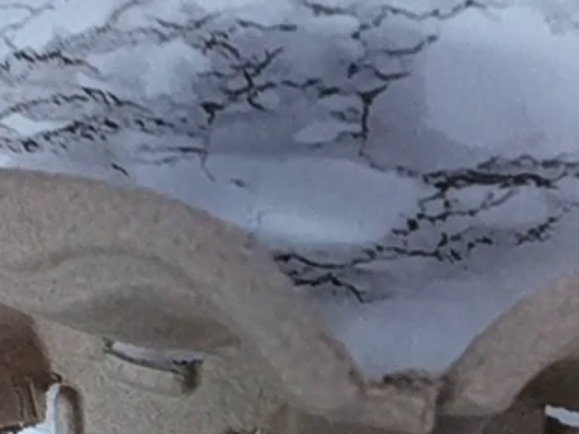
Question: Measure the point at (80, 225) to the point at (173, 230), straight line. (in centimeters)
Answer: 1.3

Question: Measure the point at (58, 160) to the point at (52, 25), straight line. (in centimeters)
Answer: 4.2

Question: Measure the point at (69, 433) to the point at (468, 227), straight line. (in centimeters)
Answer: 10.6

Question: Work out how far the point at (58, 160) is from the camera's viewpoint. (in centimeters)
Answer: 17.2

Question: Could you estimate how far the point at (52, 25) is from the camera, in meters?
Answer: 0.178

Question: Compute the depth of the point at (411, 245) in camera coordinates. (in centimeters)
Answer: 15.8

